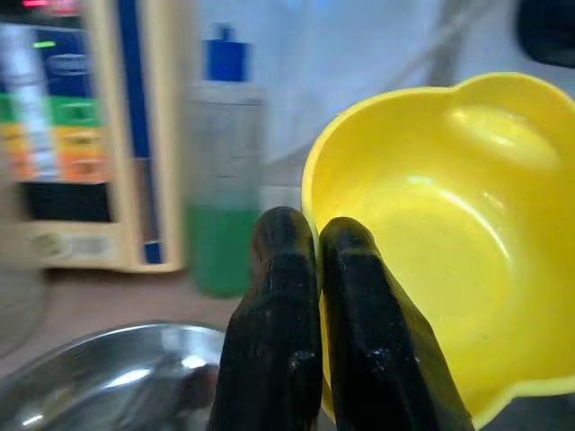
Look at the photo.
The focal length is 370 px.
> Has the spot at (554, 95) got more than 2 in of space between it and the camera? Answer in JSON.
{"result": true}
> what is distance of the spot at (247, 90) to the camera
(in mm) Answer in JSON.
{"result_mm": 248}
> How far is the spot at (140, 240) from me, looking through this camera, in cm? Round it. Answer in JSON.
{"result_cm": 28}
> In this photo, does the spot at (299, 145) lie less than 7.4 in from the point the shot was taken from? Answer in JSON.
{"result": false}
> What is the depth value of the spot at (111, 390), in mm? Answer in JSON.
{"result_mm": 197}
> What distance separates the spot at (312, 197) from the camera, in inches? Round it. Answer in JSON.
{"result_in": 4}
